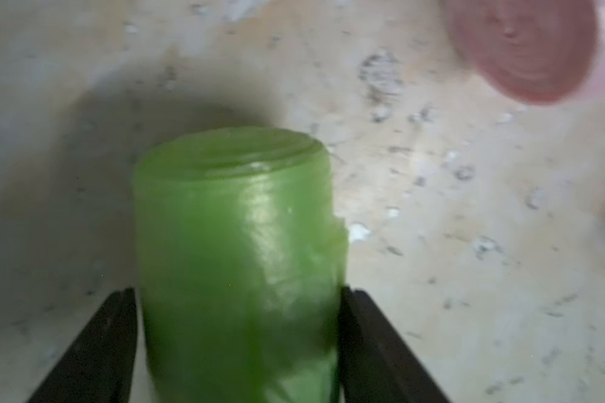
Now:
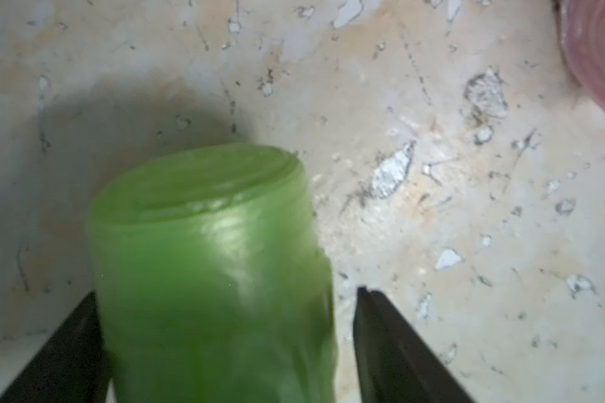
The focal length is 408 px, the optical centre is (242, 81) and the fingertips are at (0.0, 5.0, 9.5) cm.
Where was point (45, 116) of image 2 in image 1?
out of view
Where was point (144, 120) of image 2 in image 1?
[48, 125]
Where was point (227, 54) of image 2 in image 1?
[126, 55]
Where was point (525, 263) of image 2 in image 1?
[432, 230]
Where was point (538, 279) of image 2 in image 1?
[445, 244]
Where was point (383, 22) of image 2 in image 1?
[276, 13]
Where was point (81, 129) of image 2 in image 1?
out of view
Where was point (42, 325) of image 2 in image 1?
out of view
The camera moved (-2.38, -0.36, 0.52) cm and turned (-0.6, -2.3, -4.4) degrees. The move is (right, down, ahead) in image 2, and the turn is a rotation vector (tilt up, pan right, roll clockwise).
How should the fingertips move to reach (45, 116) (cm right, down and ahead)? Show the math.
In image 1: out of view, so can't triangulate
Depth ~ 10.9 cm
Right of the camera = (x - centre x) * depth / focal length = (45 - 242) * 10.9 / 408 = -5.3 cm
Down from the camera = (y - centre y) * depth / focal length = (116 - 81) * 10.9 / 408 = 0.9 cm
From the fingertips = (right, down, depth) - fingertips = (-5.3, 0.9, 10.9) - (0.0, 5.0, 9.5) = (-5.3, -4.1, 1.4) cm
Is that point where the fingertips would close? no
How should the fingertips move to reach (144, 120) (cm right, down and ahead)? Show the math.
In image 1: (48, 125)
Lens distortion: small
Without the rotation = (48, 125) rotated by (0.6, 2.3, 4.4) degrees = (65, 106)
Shift in x = 65 - 144 = -79 px
Pixels from centre = 65 - 242 = -177 px
Depth = (focal length * move right - pixels from centre * move ahead) / shift = (408 * (-2.38) - (-177) * 0.52) / (-79) = (-971.04 - (-92.04)) / (-79) = -879 / (-79) = 11.1 cm
Right of the camera = (x - centre x) * depth / focal length = (144 - 242) * 11.1 / 408 = -2.7 cm
Down from the camera = (y - centre y) * depth / focal length = (120 - 81) * 11.1 / 408 = 1.1 cm
From the fingertips = (right, down, depth) - fingertips = (-2.7, 1.1, 11.1) - (0.0, 5.0, 9.5) = (-2.7, -3.9, 1.6) cm
Is that point where the fingertips would close? no
